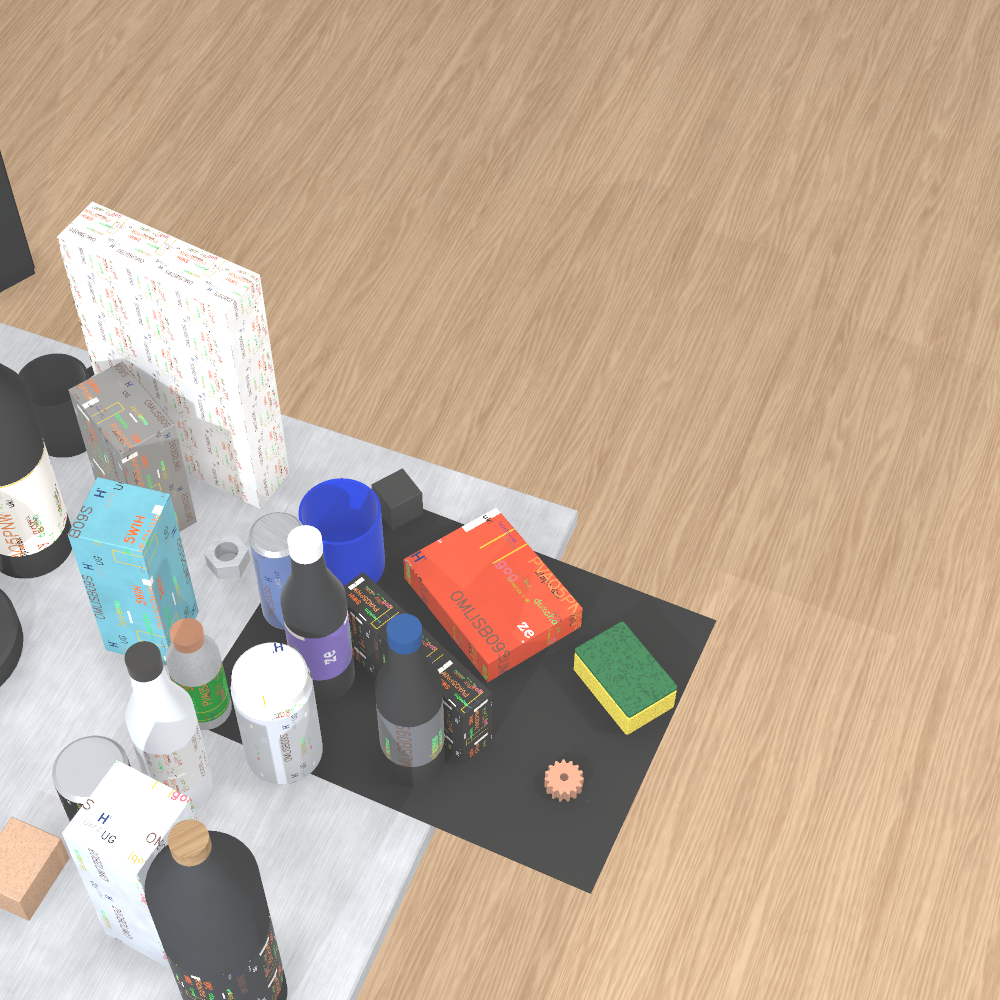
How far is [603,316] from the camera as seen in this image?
2.894 m

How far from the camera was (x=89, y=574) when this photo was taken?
1.638 meters

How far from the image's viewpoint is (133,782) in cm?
143.8

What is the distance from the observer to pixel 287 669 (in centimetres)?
156.8

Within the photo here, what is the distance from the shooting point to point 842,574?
2595 mm

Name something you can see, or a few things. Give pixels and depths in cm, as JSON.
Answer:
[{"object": "box", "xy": [131, 437], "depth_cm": 170.2}]

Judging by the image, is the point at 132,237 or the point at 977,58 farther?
the point at 977,58

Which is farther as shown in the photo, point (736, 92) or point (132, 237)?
point (736, 92)

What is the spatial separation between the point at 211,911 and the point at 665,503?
1.457 metres

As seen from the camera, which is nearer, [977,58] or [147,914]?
[147,914]

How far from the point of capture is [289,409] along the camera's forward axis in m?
2.774

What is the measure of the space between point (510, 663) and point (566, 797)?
0.151m

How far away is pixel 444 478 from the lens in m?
1.879

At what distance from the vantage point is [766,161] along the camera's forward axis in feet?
10.214

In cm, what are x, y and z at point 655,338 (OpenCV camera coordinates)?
(25.2, -26.1, 286.6)

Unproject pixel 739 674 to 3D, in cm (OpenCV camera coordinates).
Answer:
(33.7, 24.6, 249.4)

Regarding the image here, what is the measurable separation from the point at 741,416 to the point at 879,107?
2.566ft

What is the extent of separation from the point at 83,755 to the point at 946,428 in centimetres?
164.5
